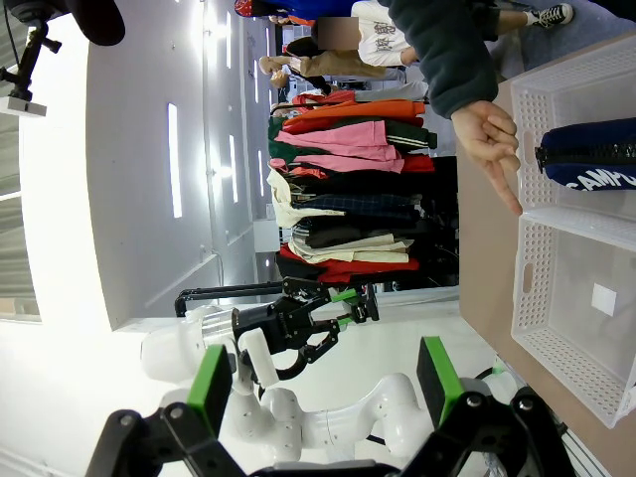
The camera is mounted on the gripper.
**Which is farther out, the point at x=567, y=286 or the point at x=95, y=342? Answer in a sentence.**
Out of the point at x=567, y=286 and the point at x=95, y=342, the one further from the camera is the point at x=95, y=342.

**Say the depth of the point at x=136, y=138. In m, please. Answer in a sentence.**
The distance between the lens and the point at x=136, y=138 is 2.35 m.

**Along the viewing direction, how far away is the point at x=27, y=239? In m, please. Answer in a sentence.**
The point at x=27, y=239 sits 1.76 m from the camera.

